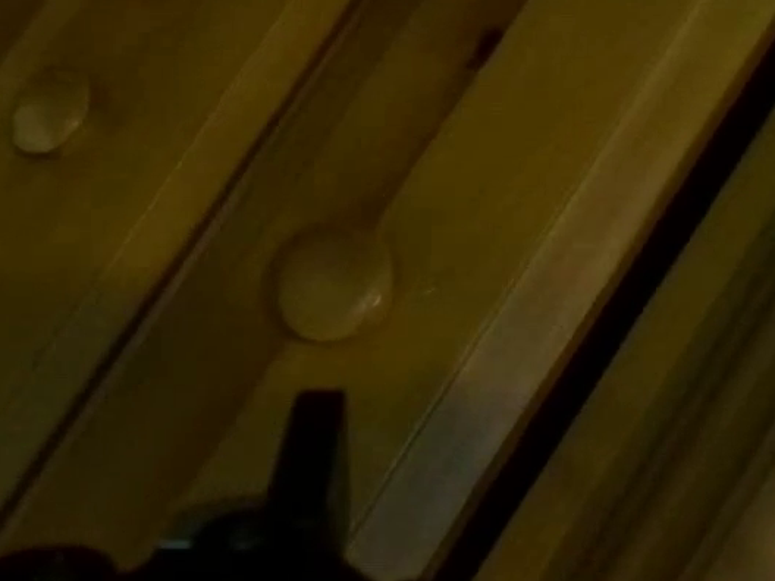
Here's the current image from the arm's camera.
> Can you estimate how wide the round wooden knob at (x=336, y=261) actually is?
43 mm.
